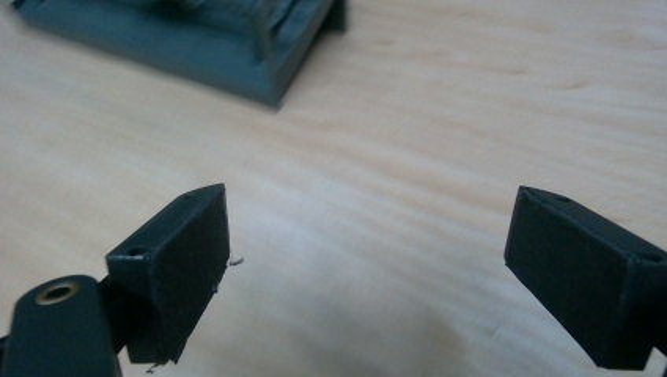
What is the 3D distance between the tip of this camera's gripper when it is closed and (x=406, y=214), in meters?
0.044

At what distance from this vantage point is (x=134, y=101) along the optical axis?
203 millimetres

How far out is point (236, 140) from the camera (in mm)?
180

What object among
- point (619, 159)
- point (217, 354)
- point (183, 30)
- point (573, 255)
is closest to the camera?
point (573, 255)

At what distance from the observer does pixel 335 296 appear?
12.8cm

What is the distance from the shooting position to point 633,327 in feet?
0.208

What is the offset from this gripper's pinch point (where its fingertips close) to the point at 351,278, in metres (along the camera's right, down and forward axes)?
(-0.002, 0.029, 0.020)

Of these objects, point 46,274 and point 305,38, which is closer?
point 46,274

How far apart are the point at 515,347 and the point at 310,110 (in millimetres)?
146

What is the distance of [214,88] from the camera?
0.201 m

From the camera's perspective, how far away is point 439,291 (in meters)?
0.128

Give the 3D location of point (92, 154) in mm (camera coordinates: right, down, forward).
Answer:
(-125, -17, 177)

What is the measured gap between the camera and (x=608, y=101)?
0.192 meters

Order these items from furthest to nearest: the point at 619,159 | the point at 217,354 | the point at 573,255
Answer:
the point at 619,159 > the point at 217,354 > the point at 573,255

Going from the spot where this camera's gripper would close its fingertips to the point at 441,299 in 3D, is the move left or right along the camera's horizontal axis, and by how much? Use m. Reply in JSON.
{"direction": "right", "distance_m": 0.031}

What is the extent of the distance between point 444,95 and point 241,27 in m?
0.125

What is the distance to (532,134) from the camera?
17.8cm

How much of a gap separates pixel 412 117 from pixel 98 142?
17.0cm

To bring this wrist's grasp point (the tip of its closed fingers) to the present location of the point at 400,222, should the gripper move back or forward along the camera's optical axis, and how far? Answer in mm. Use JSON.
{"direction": "forward", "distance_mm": 35}

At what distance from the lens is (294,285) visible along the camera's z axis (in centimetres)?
13.1

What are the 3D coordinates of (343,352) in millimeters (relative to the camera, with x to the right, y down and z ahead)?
(4, 56, 116)

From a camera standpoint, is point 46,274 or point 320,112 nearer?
point 46,274

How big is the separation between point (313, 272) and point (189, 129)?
4.33 inches

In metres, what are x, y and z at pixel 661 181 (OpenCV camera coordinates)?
(0.151, -0.003, 0.156)

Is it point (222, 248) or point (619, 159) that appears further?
point (619, 159)

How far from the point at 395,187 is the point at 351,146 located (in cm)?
3.3
